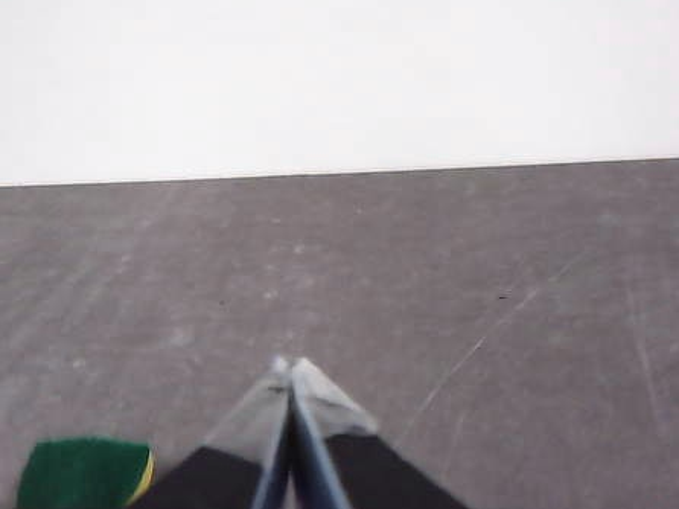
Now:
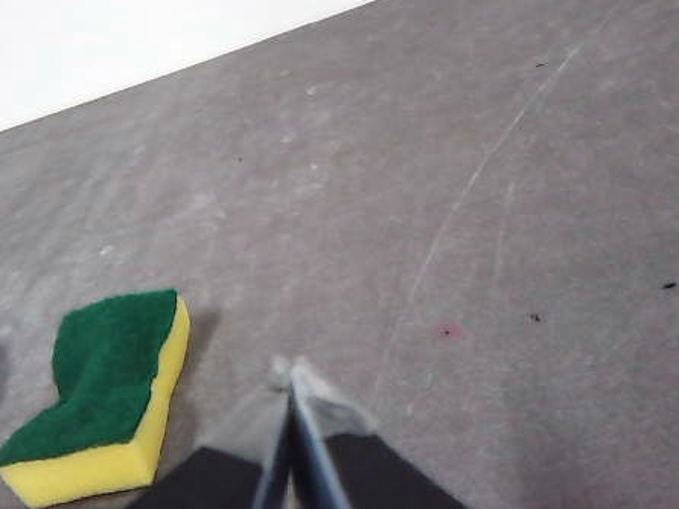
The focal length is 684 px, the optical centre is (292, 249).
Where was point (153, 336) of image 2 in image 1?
[119, 491]
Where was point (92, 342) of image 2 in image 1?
[63, 484]
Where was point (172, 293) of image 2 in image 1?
[146, 449]
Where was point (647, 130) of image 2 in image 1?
[581, 399]
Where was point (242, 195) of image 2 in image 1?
[219, 344]
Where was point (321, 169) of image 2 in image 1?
[297, 340]
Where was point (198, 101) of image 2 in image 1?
[191, 222]
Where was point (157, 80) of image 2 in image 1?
[154, 183]
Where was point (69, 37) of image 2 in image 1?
[83, 124]
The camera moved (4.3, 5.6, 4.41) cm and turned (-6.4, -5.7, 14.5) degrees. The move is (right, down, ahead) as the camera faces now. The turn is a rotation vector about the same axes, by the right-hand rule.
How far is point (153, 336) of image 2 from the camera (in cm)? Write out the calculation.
Match in image 1: (119, 491)
Lens distortion: small
Without the rotation = (119, 491) rotated by (6.4, 5.7, -14.5) degrees = (247, 431)
Shift in y = 431 − 336 = 95 px
Pixels from centre = 431 − 249 = 182 px
Depth = (focal length × move down − pixels from centre × move ahead) / shift = (684 × 5.6 − 182 × 4.41) / 95 = (3830.4 − 802.62) / 95 = 3027.78 / 95 = 31.9 cm
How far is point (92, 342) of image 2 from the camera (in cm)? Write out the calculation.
Match in image 1: (63, 484)
Lens distortion: small
Without the rotation = (63, 484) rotated by (6.4, 5.7, -14.5) degrees = (195, 436)
Shift in x = 195 − 92 = 103 px
Pixels from centre = 195 − 292 = -97 px
Depth = (focal length × move right − pixels from centre × move ahead) / shift = (684 × 4.3 − (-97) × 4.41) / 103 = (2941.2 − (-427.77)) / 103 = 3368.97 / 103 = 32.7 cm
